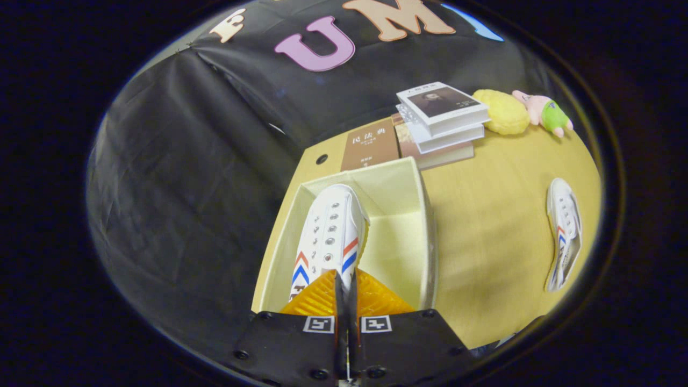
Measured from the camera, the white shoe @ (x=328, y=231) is 15.8 cm away.
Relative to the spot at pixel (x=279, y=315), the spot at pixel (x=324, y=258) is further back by 7.5 cm.
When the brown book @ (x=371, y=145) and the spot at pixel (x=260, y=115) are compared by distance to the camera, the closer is the brown book @ (x=371, y=145).
